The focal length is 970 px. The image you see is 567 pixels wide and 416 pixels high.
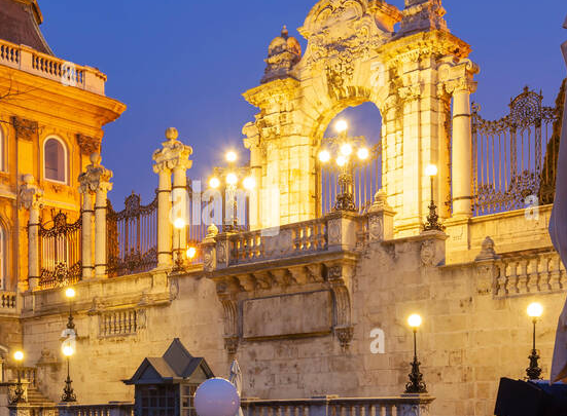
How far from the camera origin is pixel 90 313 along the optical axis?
33.5 m

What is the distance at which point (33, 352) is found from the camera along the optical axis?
36006 millimetres

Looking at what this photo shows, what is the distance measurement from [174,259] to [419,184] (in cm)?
885

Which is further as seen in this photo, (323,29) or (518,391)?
(323,29)

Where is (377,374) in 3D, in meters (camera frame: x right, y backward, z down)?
(2.40, -24.99, 4.30)

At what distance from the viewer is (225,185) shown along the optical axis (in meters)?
32.5

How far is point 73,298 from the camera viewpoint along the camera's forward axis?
34449 millimetres

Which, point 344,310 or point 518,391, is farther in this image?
point 344,310

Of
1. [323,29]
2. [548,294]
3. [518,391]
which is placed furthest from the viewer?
[323,29]

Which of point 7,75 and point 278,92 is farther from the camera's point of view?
point 7,75

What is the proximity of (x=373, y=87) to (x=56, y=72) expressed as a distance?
1699 cm

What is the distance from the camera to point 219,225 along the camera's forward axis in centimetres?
3060

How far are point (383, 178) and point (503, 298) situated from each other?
22.1 feet

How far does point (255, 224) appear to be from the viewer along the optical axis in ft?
103

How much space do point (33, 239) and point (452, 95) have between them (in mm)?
18353

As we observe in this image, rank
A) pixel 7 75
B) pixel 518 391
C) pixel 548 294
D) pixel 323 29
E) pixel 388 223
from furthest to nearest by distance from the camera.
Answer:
pixel 7 75 > pixel 323 29 > pixel 388 223 > pixel 548 294 > pixel 518 391

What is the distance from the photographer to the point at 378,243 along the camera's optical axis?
25.6 meters

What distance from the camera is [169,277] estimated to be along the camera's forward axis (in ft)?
102

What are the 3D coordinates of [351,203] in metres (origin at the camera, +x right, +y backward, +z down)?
(1.84, -26.66, -0.10)

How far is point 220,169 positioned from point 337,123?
5.58 meters

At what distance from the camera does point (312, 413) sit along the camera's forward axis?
2037 cm

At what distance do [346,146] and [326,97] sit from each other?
356 cm

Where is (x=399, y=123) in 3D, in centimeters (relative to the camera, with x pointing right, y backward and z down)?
(326, -2781, -237)
